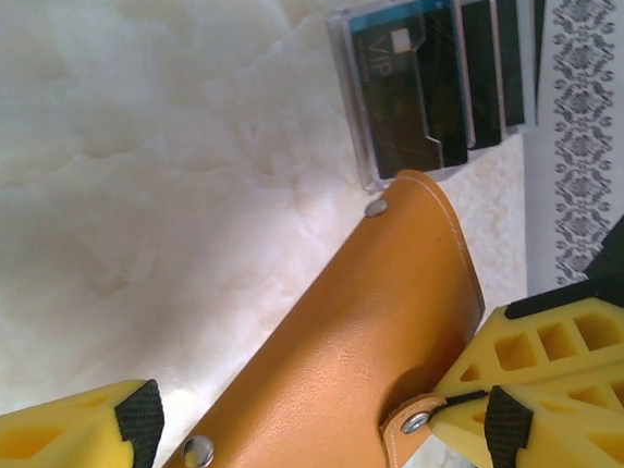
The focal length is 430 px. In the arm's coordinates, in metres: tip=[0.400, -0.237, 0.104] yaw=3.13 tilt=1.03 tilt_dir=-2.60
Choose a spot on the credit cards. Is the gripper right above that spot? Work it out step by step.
Credit cards: at (437, 81)
Spot straight below the gripper: (300, 397)
Offset right in the picture ≈ 0.154 m
Offset up in the picture ≈ 0.129 m
Picture right, in the arm's axes = (cos(yaw), sin(yaw)) = (cos(3.13), sin(3.13)) = (-1.000, 0.012)
Picture up, in the arm's axes = (-sin(yaw), cos(yaw)) = (-0.012, -1.000)
Move = offset right · picture right + offset up · picture up = 0.154 · (-1.000, 0.012) + 0.129 · (-0.012, -1.000) = (-0.156, -0.127) m
Target = tip + move = (0.400, -0.237) + (-0.156, -0.127) = (0.244, -0.364) m
Length of the move = √((-0.156)² + (-0.127)²) = 0.201 m
Lined up (within 0.02 m)? 0.201 ≥ 0.02, so no
